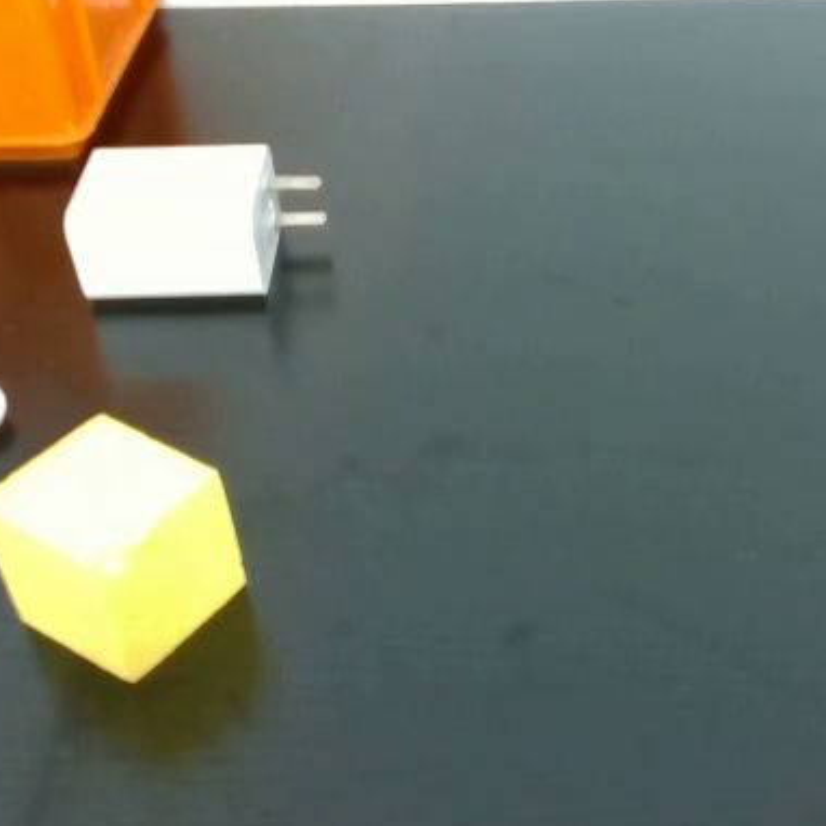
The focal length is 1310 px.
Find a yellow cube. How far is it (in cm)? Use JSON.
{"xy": [111, 537], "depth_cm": 27.0}
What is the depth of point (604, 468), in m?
0.339
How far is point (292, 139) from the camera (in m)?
0.469
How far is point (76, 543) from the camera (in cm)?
26.9
